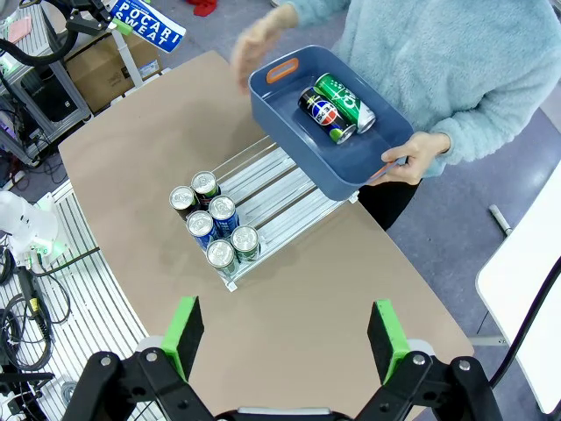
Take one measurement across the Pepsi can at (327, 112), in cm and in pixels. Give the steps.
True size ~ 4.5 cm
Edge pixels: (317, 123), (334, 106)
Size in the image = sqrt((334 - 317)**2 + (123 - 106)**2) = 24 px
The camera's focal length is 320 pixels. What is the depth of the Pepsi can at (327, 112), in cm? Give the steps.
Distance = focal length * true size / size in the image = 320 * 4.5 / 24 = 60.0 cm
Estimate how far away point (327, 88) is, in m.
0.570
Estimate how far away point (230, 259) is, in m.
0.573
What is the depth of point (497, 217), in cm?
174.7
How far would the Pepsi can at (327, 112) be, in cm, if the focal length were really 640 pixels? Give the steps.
Distance = focal length * true size / size in the image = 640 * 4.5 / 24 = 120.0 cm
